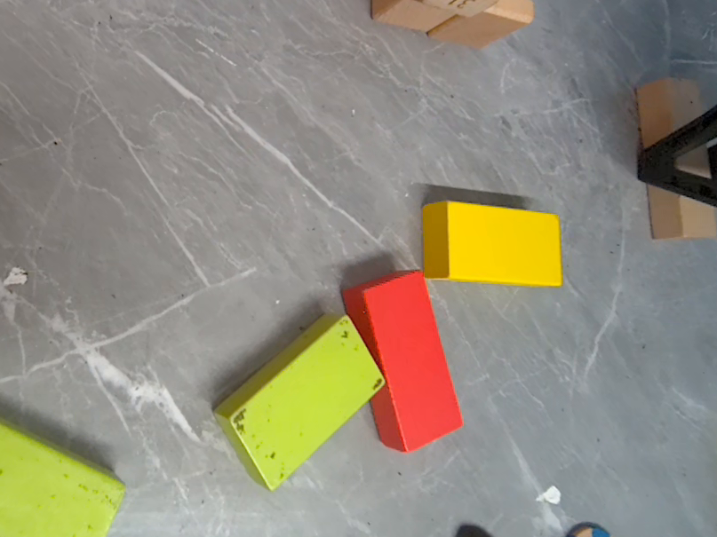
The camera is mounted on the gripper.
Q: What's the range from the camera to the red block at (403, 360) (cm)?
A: ~25.3 centimeters.
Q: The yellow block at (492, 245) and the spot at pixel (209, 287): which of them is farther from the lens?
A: The yellow block at (492, 245).
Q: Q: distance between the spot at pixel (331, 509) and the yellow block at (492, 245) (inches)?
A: ~4.8 inches.
